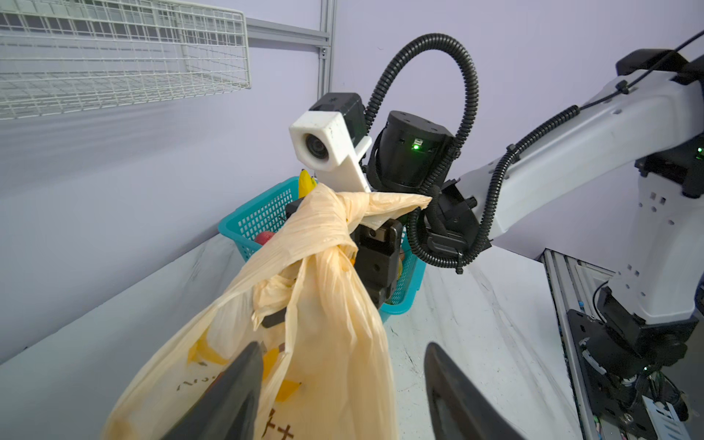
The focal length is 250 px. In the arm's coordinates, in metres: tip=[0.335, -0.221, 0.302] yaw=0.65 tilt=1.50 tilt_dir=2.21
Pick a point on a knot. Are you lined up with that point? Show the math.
Knot: at (323, 228)
Spot straight below the gripper: below the picture
Offset right in the picture: about -0.013 m
Offset up in the picture: about 0.062 m
Picture right, in the arm's axes = (cos(yaw), sin(yaw)) = (cos(0.65), sin(0.65)) = (0.796, 0.605)
Picture up, in the arm's axes = (-sin(yaw), cos(yaw)) = (-0.605, 0.796)
Move = offset right * picture right + offset up * picture up = -0.013 * (0.796, 0.605) + 0.062 * (-0.605, 0.796) = (-0.048, 0.041) m
Goal = tip + move = (0.335, -0.221) + (-0.048, 0.041) = (0.287, -0.180) m
Distance to move = sqrt((-0.048)^2 + 0.041^2) = 0.063 m
Lined up (within 0.02 m)? 0.063 >= 0.02, so no
